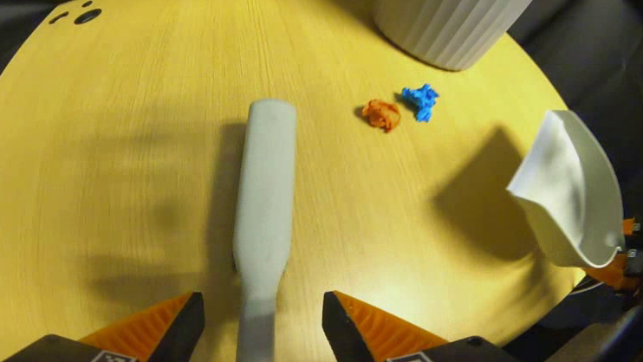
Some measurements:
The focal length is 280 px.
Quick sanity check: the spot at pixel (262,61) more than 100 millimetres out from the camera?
Yes.
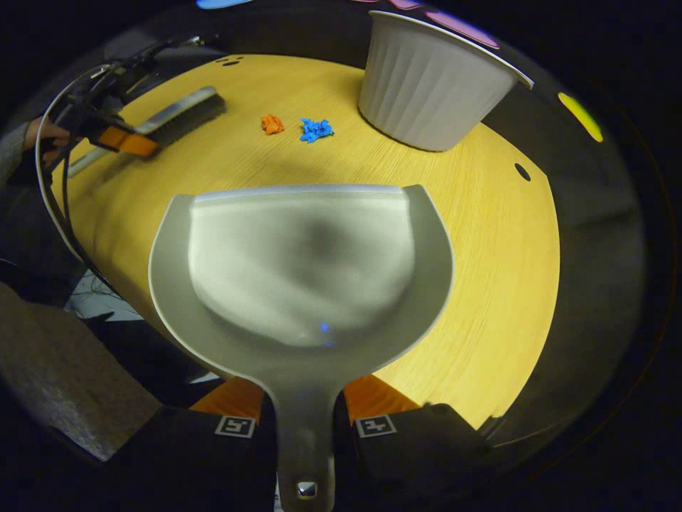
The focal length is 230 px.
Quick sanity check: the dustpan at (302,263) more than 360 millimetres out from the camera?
No.
